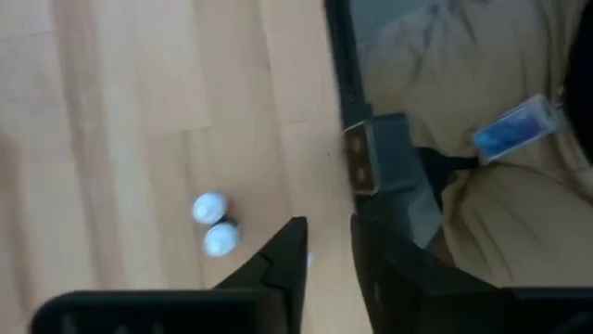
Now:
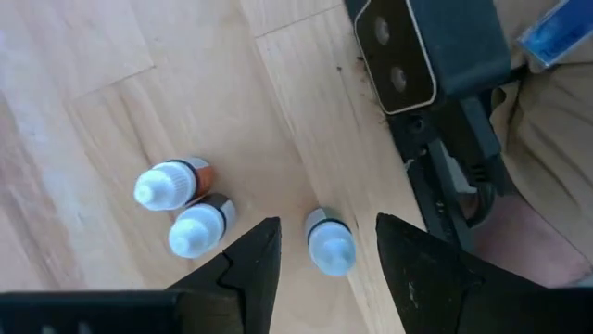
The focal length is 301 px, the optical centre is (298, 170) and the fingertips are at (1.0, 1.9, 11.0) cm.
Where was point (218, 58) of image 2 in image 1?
[254, 130]
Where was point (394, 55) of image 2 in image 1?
[361, 160]
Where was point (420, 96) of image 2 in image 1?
[369, 188]
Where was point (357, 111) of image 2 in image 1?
[334, 184]
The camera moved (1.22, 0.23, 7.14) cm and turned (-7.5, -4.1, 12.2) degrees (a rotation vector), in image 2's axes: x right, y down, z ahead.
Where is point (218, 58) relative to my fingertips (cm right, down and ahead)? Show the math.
In image 1: (254, 130)
Lens distortion: small
With the camera's turn undone = (254, 130) rotated by (7.5, 4.1, -12.2) degrees = (263, 98)
Disparity in x = 263 − 218 = 45 px
Pixels from centre = 263 − 298 = -35 px
Depth = (focal length × move right − pixels from centre × move ahead) ÷ disparity = (301 × 1.22 − (-35) × 7.14) ÷ 45 = (367.22 − (-249.9)) ÷ 45 = 617.12 ÷ 45 = 13.7 cm
Right of the camera = (x − centre x) × depth ÷ focal length = (218 − 298) × 13.7 ÷ 301 = -3.6 cm
Down from the camera = (y − centre y) × depth ÷ focal length = (58 − 170) × 13.7 ÷ 301 = -5.1 cm
Offset = (right, down, depth) − fingertips = (-3.6, -5.1, 13.7) − (1.0, 1.9, 11.0) = (-4.6, -7.0, 2.7) cm
Between the fingers? no
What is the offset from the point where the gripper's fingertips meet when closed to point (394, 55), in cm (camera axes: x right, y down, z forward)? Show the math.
In image 1: (361, 160)
Lens distortion: small
With the camera's turn undone = (361, 160) rotated by (7.5, 4.1, -12.2) degrees = (377, 104)
Disparity in y = 104 − 55 = 49 px
Pixels from centre = 104 − 170 = -66 px
Depth = (focal length × move down − pixels from centre × move ahead) ÷ disparity = (301 × 0.23 − (-66) × 7.14) ÷ 49 = (69.23 − (-471.24)) ÷ 49 = 540.47 ÷ 49 = 11.0 cm
Right of the camera = (x − centre x) × depth ÷ focal length = (394 − 298) × 11.0 ÷ 301 = 3.5 cm
Down from the camera = (y − centre y) × depth ÷ focal length = (55 − 170) × 11.0 ÷ 301 = -4.2 cm
Offset = (right, down, depth) − fingertips = (3.5, -4.2, 11.0) − (1.0, 1.9, 11.0) = (2.5, -6.1, 0.0) cm
Between the fingers? no
